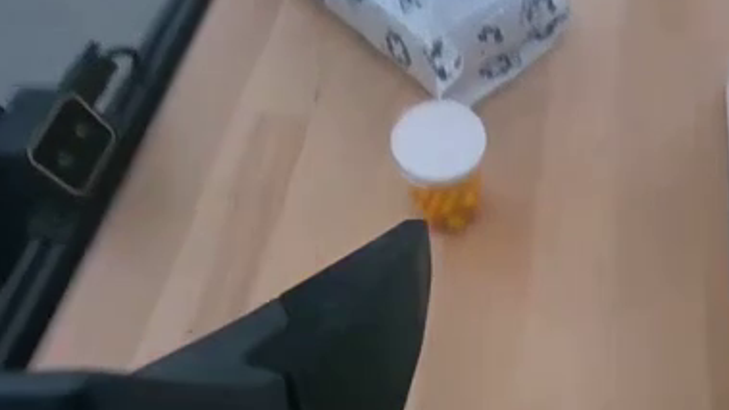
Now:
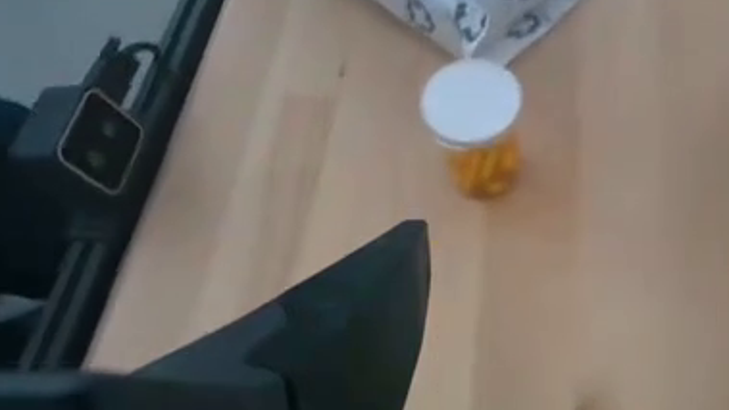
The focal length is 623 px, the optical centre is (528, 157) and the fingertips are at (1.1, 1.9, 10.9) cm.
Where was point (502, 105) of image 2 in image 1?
[467, 147]
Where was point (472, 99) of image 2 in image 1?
[438, 139]
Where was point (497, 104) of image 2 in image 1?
[461, 147]
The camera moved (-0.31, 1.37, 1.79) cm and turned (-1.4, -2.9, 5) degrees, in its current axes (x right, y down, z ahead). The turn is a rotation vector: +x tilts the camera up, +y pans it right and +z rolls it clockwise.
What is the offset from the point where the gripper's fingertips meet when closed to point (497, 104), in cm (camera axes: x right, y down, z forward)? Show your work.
Match in image 1: (461, 147)
Lens distortion: small
Corrected for the turn = (461, 147) rotated by (1.4, 2.9, -5) degrees = (491, 136)
Parallax in y = 136 - 104 = 32 px
Pixels from centre = 136 - 157 = -21 px
Depth = (focal length * move down - pixels from centre * move ahead) / parallax = (623 * 1.37 - (-21) * 1.79) / 32 = (853.51 - (-37.59)) / 32 = 891.1 / 32 = 27.8 cm
Right of the camera = (x - centre x) * depth / focal length = (497 - 528) * 27.8 / 623 = -1.4 cm
Down from the camera = (y - centre y) * depth / focal length = (104 - 157) * 27.8 / 623 = -2.4 cm
From the fingertips = (right, down, depth) - fingertips = (-1.4, -2.4, 27.8) - (1.1, 1.9, 10.9) = (-2.5, -4.3, 16.9) cm
Is that point where the fingertips would close? no
